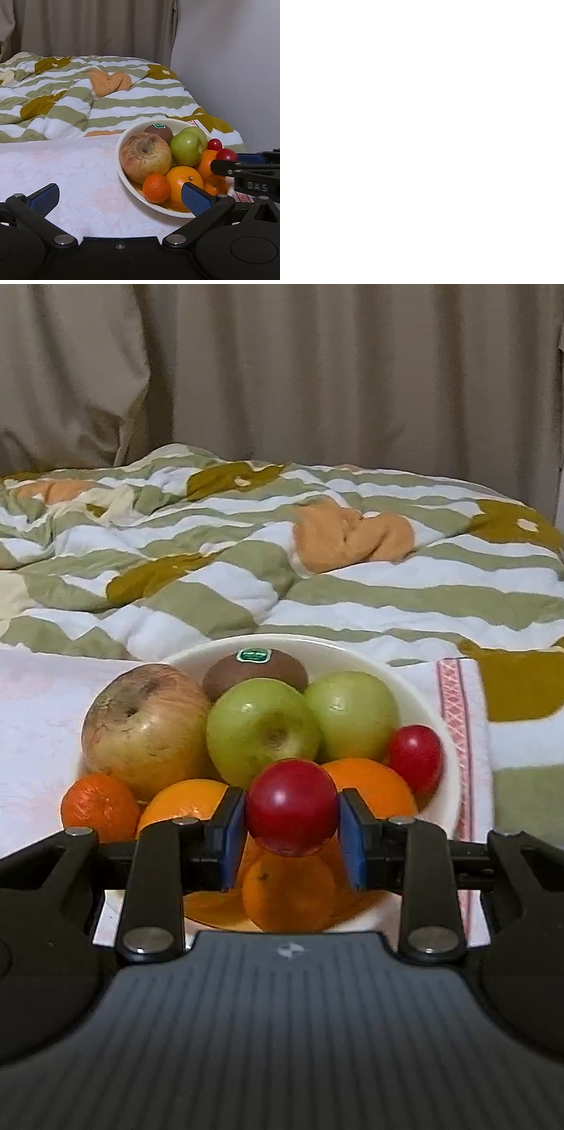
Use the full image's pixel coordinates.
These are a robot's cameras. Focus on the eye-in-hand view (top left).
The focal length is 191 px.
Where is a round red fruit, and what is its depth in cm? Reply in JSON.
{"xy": [226, 154], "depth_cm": 20.7}
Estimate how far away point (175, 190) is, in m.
0.231
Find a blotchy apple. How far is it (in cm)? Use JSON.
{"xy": [146, 156], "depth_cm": 24.2}
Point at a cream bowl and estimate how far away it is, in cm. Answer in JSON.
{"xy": [125, 180], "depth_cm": 24.5}
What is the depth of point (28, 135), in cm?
52.7
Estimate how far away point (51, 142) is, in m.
0.348
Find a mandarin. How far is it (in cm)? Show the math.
Pixel: (156, 188)
Opposite edges: (156, 173), (156, 204)
Size in pixels = 204 - 173 = 31 px
Physical size ≈ 3.7 cm
Depth = focal length · physical size / size in pixels = 191 · 3.7 / 31 = 22.8 cm
